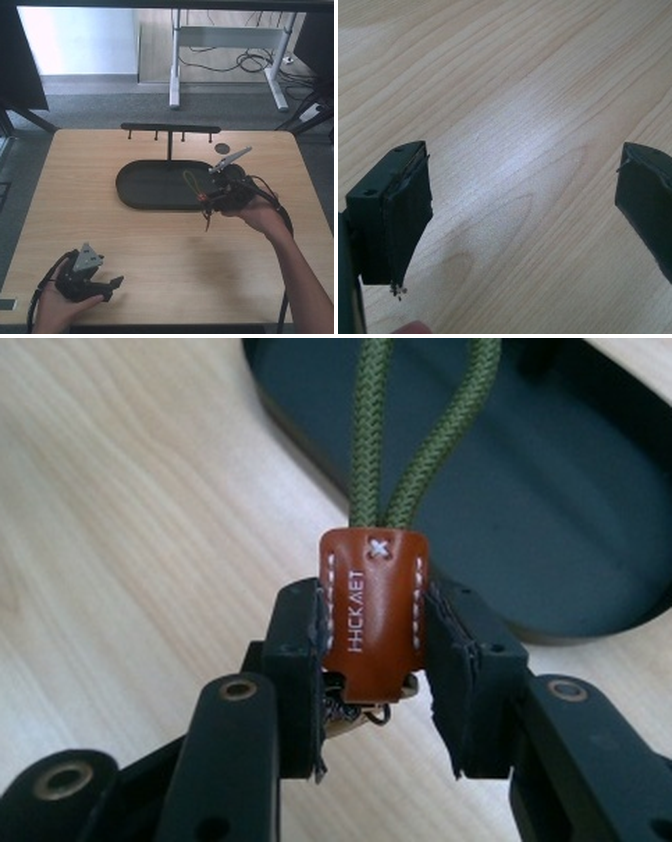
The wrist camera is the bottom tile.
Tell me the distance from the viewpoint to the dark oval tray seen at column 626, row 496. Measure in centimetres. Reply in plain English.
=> The dark oval tray seen at column 626, row 496 lies at roughly 25.3 centimetres from the camera.
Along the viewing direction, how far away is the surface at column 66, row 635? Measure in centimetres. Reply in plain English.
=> Measured from the camera, the surface at column 66, row 635 is 25.2 centimetres away.
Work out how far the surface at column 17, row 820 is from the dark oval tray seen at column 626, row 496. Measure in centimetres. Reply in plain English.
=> The vector from the surface at column 17, row 820 to the dark oval tray seen at column 626, row 496 has a length of 29.3 centimetres.
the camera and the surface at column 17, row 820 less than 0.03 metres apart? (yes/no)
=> no
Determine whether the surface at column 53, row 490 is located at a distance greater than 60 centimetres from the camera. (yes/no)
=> no
